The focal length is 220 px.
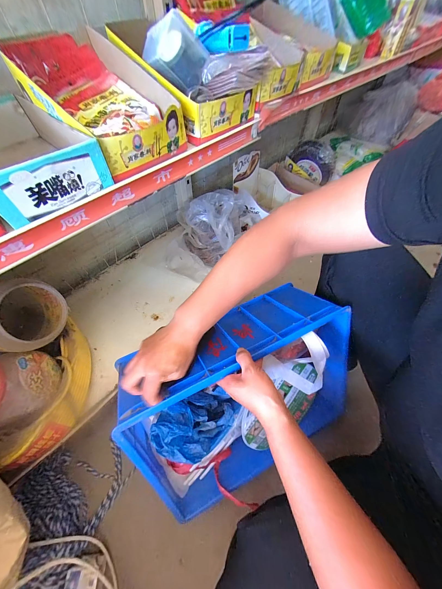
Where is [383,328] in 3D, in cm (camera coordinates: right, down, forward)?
(31.8, 6.7, 44.1)

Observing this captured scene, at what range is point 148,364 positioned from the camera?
0.949 ft

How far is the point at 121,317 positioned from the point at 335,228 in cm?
61.1

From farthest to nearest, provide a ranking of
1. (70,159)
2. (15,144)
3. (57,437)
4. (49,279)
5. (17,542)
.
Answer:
(49,279), (57,437), (15,144), (17,542), (70,159)

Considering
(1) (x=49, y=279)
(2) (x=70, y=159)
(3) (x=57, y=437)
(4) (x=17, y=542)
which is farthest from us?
(1) (x=49, y=279)

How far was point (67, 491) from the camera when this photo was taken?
1.726 ft

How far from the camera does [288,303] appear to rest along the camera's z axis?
471 mm

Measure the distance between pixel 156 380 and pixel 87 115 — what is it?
458mm

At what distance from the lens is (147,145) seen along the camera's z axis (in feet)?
1.072

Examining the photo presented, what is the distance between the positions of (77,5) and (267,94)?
403mm

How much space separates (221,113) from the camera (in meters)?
0.389

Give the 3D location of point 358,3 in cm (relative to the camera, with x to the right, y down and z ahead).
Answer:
(31.8, -67.8, 51.9)

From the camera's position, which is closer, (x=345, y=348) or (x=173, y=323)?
(x=173, y=323)

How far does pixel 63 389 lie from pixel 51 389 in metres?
0.027

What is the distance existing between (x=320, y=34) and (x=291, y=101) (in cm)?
24.1

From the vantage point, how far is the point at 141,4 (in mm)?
473

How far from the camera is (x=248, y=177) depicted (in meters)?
0.786

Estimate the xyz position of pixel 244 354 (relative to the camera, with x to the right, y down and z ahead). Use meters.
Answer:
(0.037, 0.096, 0.348)

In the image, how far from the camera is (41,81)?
37.5 cm

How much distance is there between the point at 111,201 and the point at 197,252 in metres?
0.424

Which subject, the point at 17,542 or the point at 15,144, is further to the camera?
the point at 15,144

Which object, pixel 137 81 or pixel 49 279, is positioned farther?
pixel 49 279

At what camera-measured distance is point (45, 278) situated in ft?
2.119
